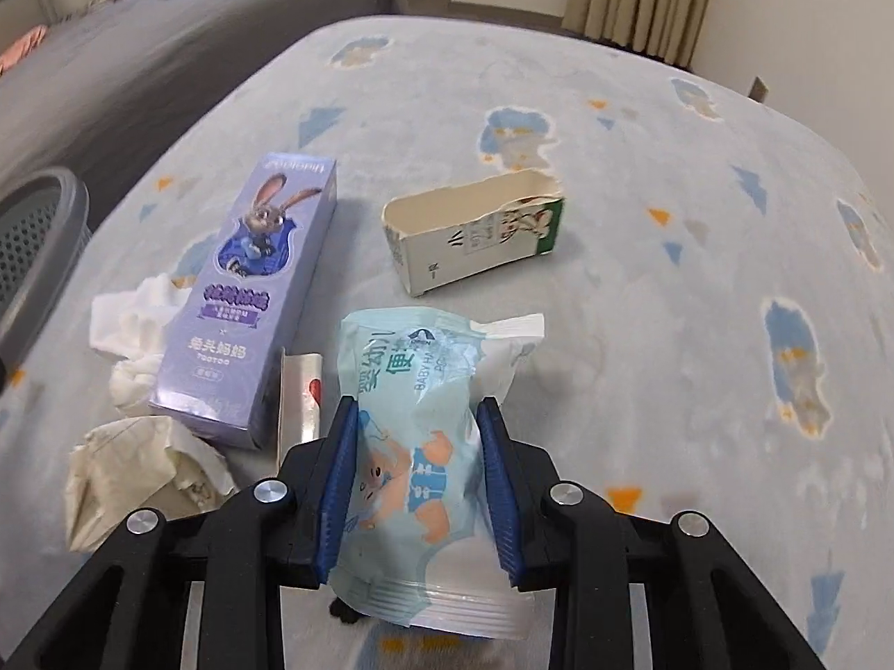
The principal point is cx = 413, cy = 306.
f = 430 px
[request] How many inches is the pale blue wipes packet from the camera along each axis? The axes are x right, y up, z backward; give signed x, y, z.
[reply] (0.0, -2.3, -3.5)
